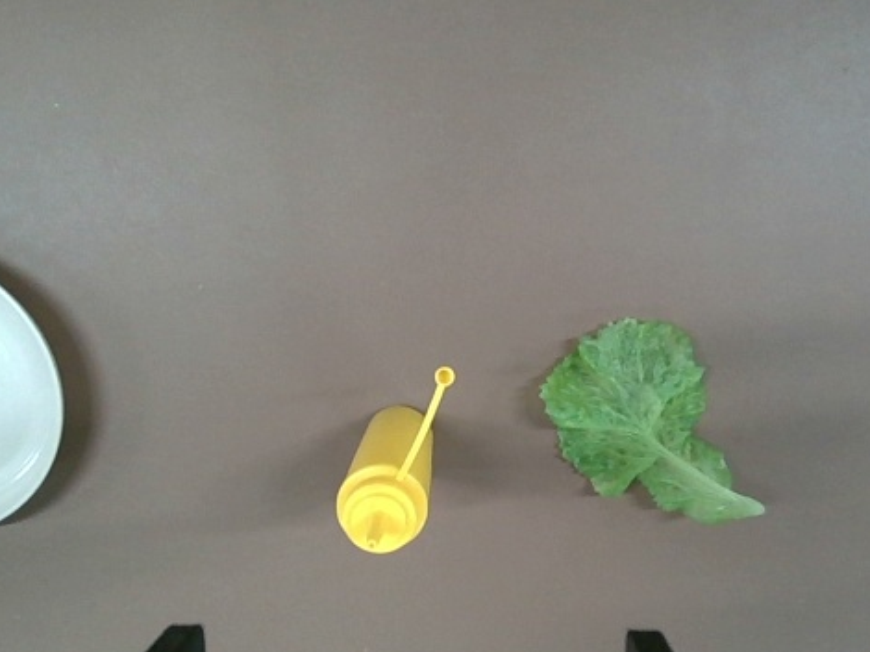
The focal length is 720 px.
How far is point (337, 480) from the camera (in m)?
0.514
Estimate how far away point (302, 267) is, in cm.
48.2
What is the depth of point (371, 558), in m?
0.528
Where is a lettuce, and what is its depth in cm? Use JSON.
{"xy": [635, 417], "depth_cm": 48.7}
